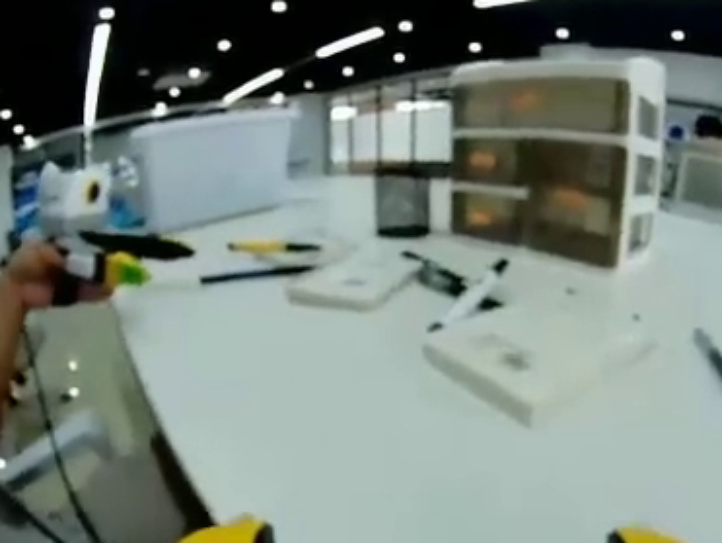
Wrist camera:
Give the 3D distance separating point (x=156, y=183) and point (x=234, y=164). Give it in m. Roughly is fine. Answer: I'd say 0.19 meters.
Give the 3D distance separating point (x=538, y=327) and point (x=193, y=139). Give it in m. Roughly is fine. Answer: I'd say 0.83 meters.
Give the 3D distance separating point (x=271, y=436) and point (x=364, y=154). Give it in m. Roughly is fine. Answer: I'd say 6.55 meters.
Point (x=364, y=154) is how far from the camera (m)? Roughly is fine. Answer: 6.44 meters.
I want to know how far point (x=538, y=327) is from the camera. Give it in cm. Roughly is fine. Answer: About 24 centimeters from the camera.
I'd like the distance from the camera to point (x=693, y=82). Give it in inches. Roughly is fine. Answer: It's 141 inches away.
